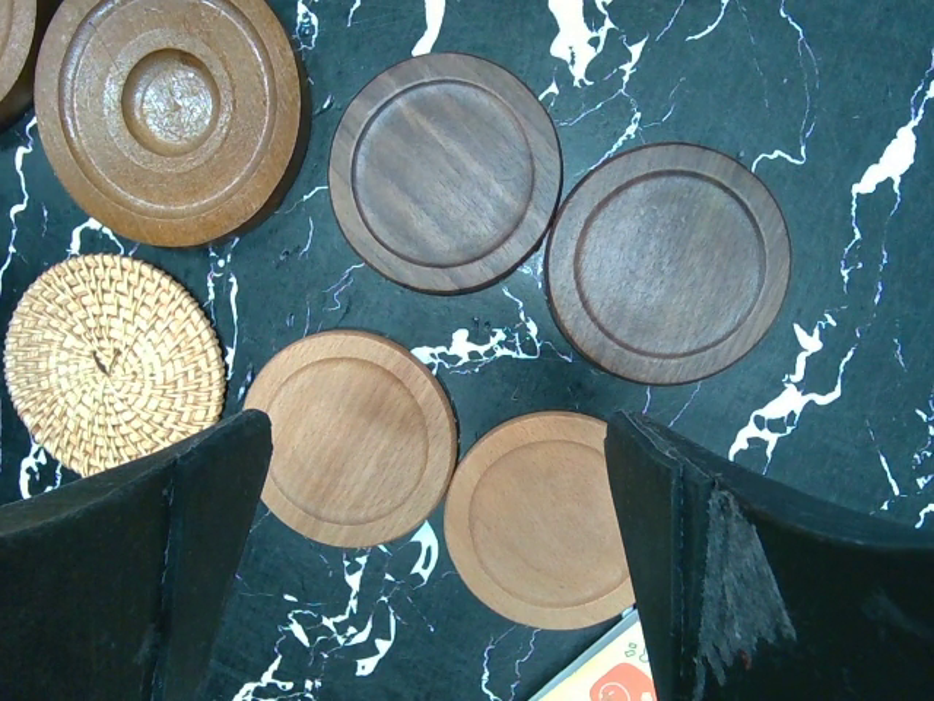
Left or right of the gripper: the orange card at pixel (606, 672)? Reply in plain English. To center on the orange card at pixel (606, 672), the arm must translate right.
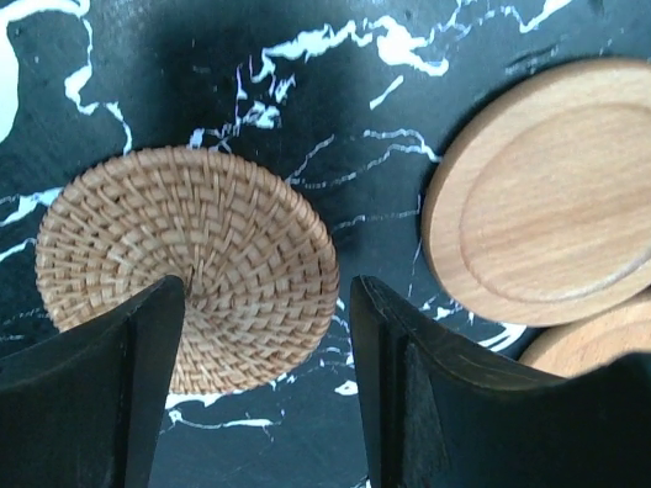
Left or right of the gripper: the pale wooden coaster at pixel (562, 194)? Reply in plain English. To center on the pale wooden coaster at pixel (562, 194), the arm must translate right.
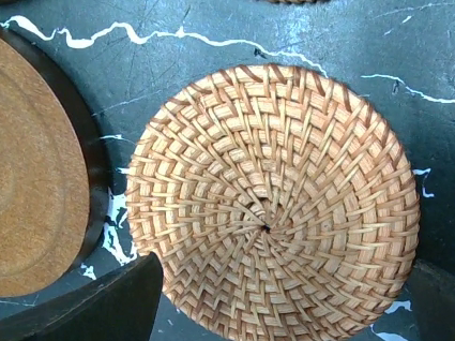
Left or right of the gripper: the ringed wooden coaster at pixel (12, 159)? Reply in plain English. To center on the ringed wooden coaster at pixel (12, 159), the arm must translate left.
